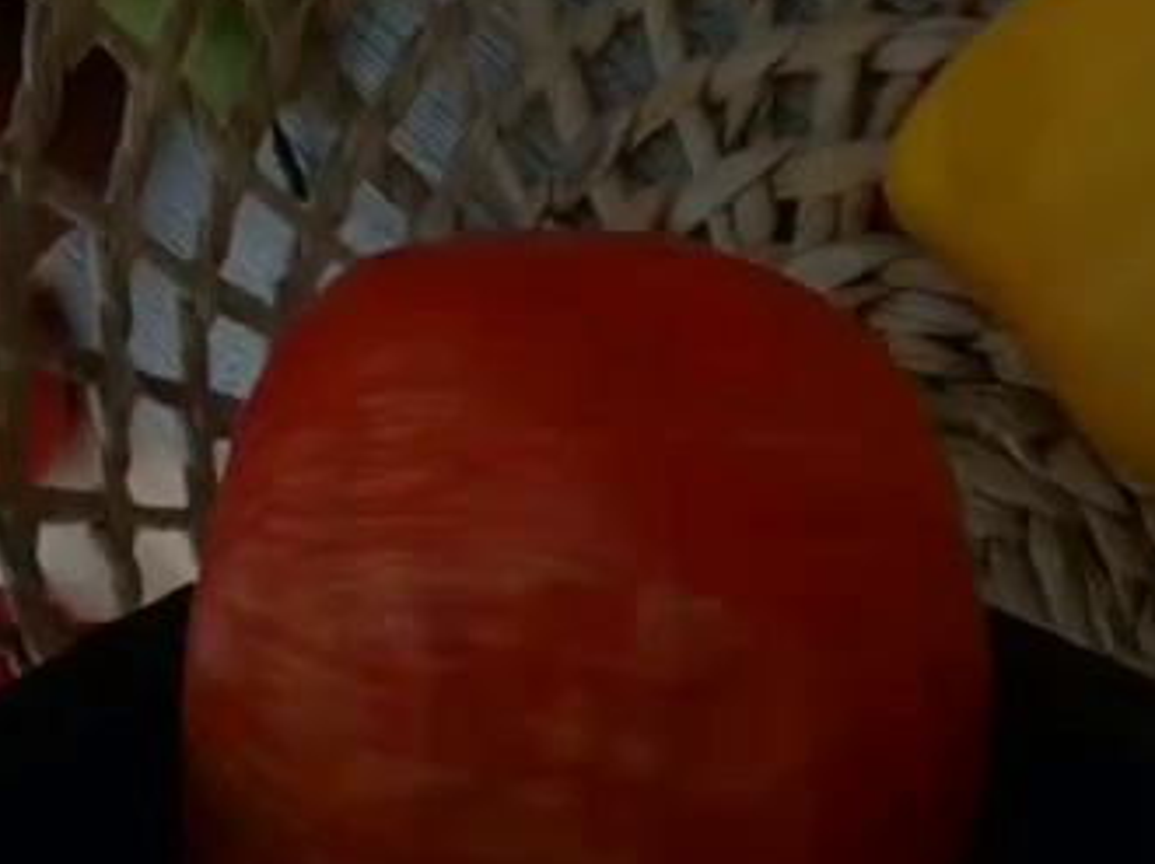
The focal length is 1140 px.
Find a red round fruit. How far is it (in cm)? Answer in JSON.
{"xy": [589, 697], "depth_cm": 7.7}
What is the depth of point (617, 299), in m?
0.088
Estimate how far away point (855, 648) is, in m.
0.080
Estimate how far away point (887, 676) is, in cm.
8.1
